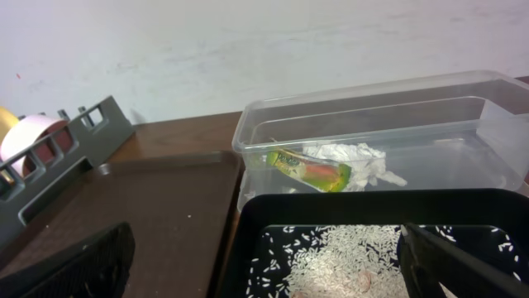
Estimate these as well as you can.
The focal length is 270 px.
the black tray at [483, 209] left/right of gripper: right
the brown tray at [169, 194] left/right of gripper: left
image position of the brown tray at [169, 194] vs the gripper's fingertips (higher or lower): higher
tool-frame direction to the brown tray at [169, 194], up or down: down
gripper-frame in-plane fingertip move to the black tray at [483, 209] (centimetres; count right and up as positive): (21.8, -9.3)
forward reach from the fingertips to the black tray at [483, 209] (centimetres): 14.2
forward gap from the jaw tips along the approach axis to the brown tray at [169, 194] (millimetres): 263
